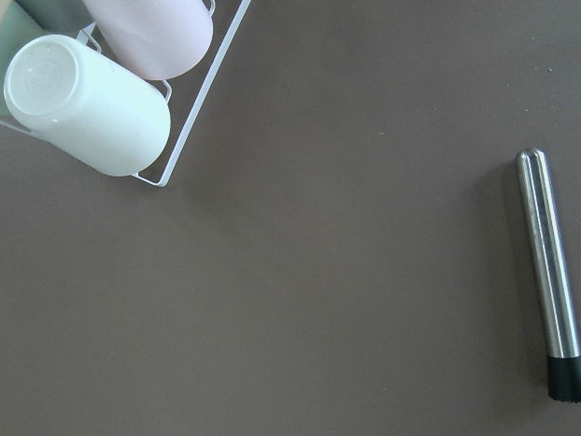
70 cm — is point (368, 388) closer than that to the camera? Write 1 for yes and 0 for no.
1
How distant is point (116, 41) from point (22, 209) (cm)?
approx 21.7 cm
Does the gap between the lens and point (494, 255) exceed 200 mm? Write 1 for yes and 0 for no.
1
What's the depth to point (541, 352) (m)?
0.368 m, roughly.
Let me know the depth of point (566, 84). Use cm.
Point (566, 84) sits about 37.7 cm away.
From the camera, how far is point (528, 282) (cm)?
Point (528, 282) sits about 37.2 cm away.
